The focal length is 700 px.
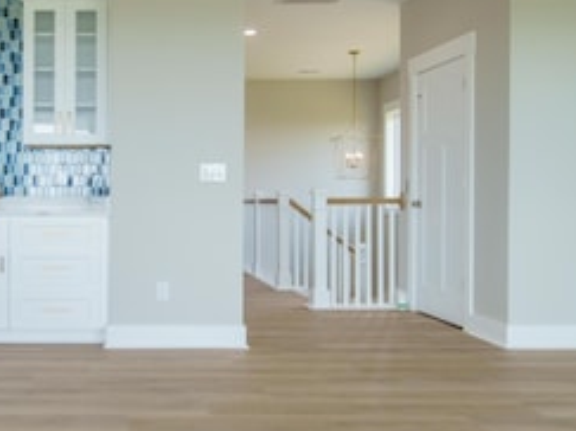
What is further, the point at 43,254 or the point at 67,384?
the point at 43,254

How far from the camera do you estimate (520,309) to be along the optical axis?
5273mm

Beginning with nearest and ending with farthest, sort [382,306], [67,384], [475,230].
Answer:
[67,384] < [475,230] < [382,306]

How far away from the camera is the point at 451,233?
239 inches

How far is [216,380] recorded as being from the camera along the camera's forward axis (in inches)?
155

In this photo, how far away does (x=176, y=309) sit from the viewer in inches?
184

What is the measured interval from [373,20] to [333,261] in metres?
2.89

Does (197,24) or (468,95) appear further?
(468,95)

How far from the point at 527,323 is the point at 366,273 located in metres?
2.15

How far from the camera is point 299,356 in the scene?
4691mm

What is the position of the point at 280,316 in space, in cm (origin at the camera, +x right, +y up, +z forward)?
(-11, -86, 622)

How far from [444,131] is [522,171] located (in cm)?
103

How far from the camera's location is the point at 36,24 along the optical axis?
4.78 meters

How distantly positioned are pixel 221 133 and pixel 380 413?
2066 mm

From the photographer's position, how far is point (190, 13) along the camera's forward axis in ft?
15.2

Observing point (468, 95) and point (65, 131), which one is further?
point (468, 95)

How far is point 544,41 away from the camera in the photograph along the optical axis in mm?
5260

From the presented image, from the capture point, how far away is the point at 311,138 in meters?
12.5

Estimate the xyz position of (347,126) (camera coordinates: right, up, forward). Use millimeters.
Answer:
(905, 1535, 12670)

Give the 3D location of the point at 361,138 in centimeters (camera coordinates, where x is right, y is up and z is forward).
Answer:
(112, 131, 1253)

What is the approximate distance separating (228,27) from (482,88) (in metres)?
1.99

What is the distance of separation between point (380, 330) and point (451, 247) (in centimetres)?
91

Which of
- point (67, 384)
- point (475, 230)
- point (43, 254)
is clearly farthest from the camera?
point (475, 230)
